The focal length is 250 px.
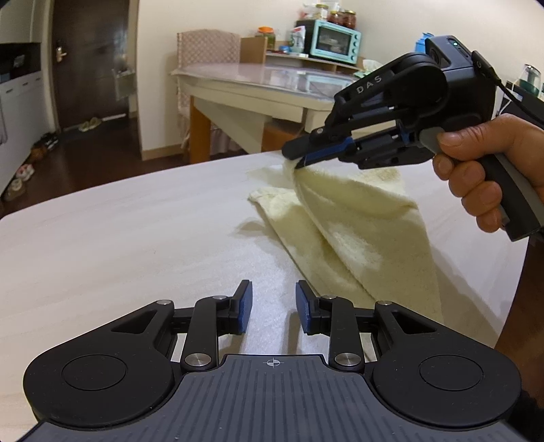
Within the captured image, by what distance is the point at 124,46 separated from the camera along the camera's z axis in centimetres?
195.3

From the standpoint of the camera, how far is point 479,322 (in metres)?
0.164

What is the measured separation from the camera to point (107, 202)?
24.4 cm

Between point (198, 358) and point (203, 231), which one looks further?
point (203, 231)

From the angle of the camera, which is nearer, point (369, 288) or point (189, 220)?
point (369, 288)

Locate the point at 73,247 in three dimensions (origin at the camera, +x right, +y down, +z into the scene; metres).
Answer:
(-0.189, 0.023, 0.186)

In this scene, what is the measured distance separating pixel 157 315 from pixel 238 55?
1.788 metres

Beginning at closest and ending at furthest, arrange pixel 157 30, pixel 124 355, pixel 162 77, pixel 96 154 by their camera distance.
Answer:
pixel 124 355 < pixel 157 30 < pixel 162 77 < pixel 96 154

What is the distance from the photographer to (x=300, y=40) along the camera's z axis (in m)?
1.431

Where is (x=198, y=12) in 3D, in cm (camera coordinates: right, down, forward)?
(-48.5, -136.8, 117.2)

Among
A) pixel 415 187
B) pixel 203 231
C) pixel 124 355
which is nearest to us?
pixel 124 355

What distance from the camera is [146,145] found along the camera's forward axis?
1.611 metres

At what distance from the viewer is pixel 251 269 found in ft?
0.652

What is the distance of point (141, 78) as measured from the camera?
130.3 centimetres

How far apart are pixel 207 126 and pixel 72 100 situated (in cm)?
255.7

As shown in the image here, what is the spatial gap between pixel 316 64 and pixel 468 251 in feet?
6.009

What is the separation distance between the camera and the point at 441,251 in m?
0.239

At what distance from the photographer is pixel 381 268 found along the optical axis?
200 millimetres

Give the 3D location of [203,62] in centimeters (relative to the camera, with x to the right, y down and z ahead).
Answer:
(-43.5, -101.1, 132.7)

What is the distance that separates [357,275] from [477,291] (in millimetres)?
148

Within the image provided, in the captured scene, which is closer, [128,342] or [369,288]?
[128,342]

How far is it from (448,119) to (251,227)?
19.5cm

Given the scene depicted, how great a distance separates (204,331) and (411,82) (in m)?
0.178
